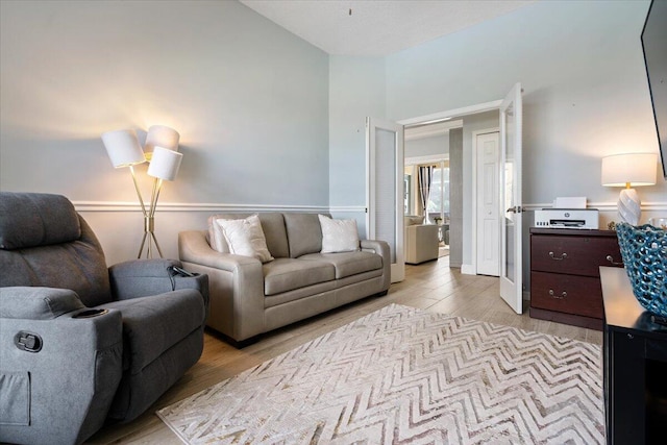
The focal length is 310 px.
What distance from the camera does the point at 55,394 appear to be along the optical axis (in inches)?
43.3

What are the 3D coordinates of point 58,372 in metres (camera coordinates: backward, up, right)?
(-1.10, -0.52, -0.96)

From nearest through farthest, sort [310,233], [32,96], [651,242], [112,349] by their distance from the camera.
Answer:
[651,242]
[112,349]
[32,96]
[310,233]

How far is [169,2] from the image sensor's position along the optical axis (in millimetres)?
2695

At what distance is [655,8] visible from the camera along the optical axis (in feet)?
4.60

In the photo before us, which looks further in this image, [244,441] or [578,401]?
[578,401]

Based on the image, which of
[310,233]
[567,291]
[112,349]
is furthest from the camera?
[310,233]

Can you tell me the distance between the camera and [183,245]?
2.57m

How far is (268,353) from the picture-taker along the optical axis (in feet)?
6.79

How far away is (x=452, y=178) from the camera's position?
218 inches

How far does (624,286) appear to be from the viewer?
105 centimetres

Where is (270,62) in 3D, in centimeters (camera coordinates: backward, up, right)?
(-356, 182, -71)

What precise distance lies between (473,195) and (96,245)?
4.66m

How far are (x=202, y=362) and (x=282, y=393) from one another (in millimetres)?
671

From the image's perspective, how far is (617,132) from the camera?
2.81 metres

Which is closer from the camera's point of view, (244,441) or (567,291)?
(244,441)

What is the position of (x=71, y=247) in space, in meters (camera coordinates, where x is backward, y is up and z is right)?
(-1.82, -0.14, -1.51)

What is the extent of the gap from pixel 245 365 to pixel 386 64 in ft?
13.5

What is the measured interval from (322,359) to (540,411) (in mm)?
1142

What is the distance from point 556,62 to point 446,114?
1.13m

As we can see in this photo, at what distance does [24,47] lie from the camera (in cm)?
200

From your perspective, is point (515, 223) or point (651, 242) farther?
point (515, 223)

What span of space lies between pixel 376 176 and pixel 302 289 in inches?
78.6
